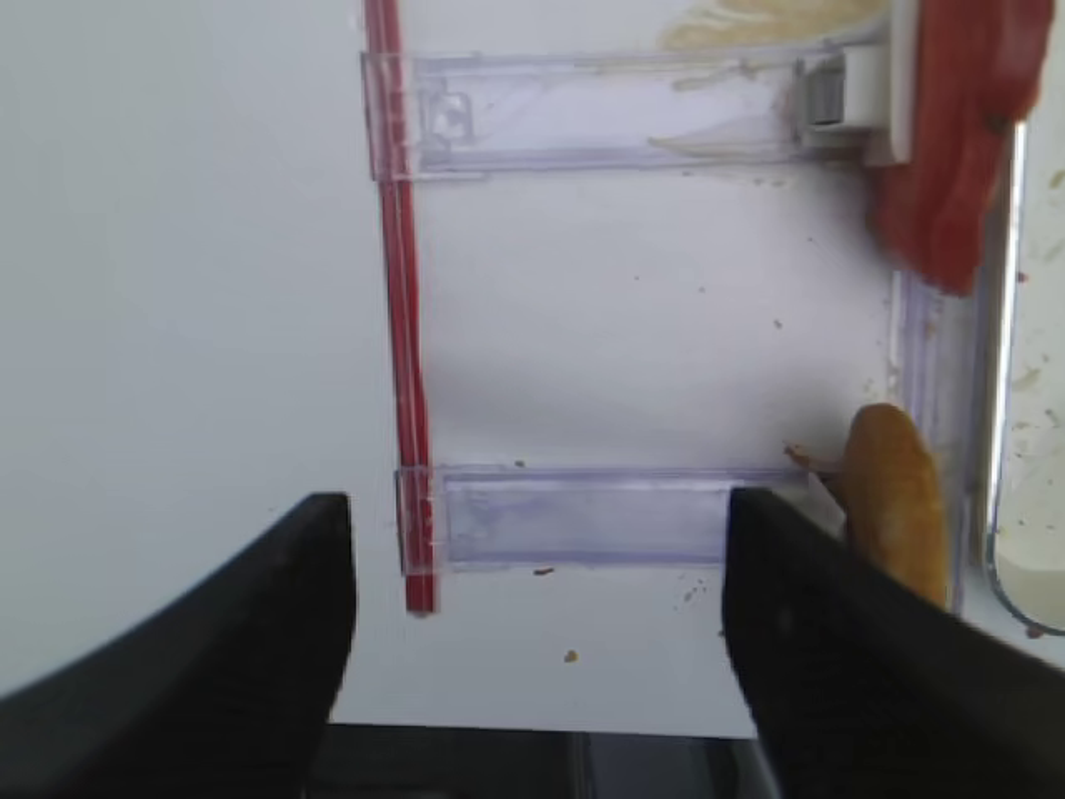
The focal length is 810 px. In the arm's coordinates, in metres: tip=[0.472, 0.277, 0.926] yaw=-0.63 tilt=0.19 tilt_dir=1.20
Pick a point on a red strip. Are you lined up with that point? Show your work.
Red strip: at (416, 440)
Where the gripper would land: (556, 357)
Gap right in the picture ≈ -0.048 m
Gap up in the picture ≈ -0.030 m
Picture right, in the arm's axes = (cos(yaw), sin(yaw)) = (cos(-0.63), sin(-0.63)) = (0.808, -0.589)
Picture up, in the arm's axes = (-sin(yaw), cos(yaw)) = (0.589, 0.808)
Move = gap right × picture right + gap up × picture up = -0.048 × (0.808, -0.589) + (-0.030) × (0.589, 0.808) = (-0.056, 0.004) m
Target = tip + move = (0.472, 0.277) + (-0.056, 0.004) = (0.416, 0.281) m
Length of the move = √((-0.056)² + 0.004²) = 0.056 m
Lined up (within 0.02 m)? 0.056 ≥ 0.02, so no
